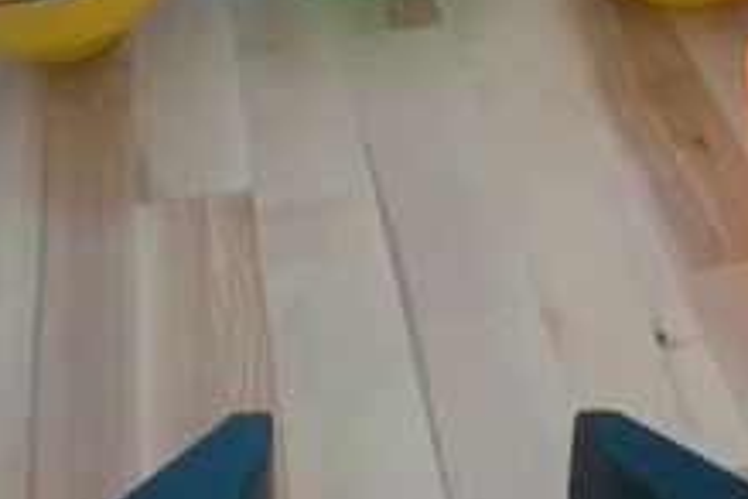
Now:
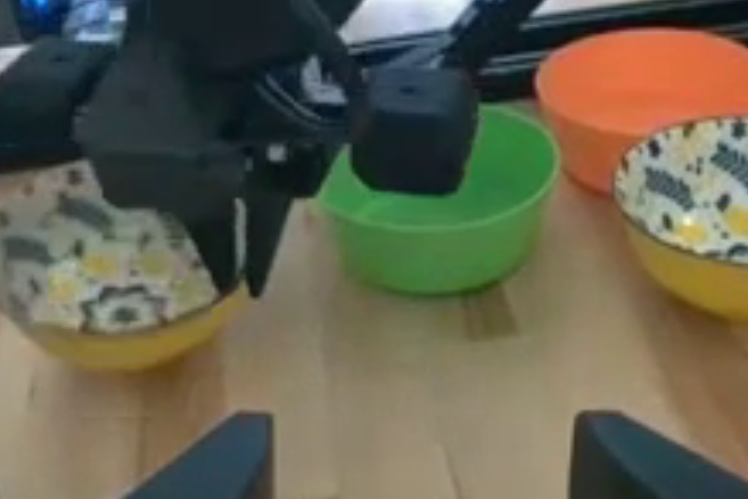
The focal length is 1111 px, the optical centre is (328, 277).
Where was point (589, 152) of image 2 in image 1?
out of view
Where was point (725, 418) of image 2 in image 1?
[653, 103]
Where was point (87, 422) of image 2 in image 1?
out of view
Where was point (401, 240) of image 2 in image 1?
out of view
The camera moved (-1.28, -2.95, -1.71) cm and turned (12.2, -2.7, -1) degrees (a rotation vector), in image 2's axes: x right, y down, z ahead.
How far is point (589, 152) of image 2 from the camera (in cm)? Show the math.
Same point in image 1: out of view, so can't triangulate
Depth by eye ≈ 55.3 cm
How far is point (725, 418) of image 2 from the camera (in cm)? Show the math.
Same point in image 1: (653, 103)
Lens distortion: small
Without the rotation = (653, 103) rotated by (-12.2, 2.7, 1) degrees = (708, 346)
Disparity in y = 346 − 418 = -72 px
Pixels from centre = 346 − 277 = 69 px
Depth = (focal length × move down − pixels from centre × move ahead) ÷ disparity = (1111 × (-2.95) − 69 × (-1.71)) ÷ (-72) = (-3277.45 − (-117.99)) ÷ (-72) = -3159.46 ÷ (-72) = 43.9 cm
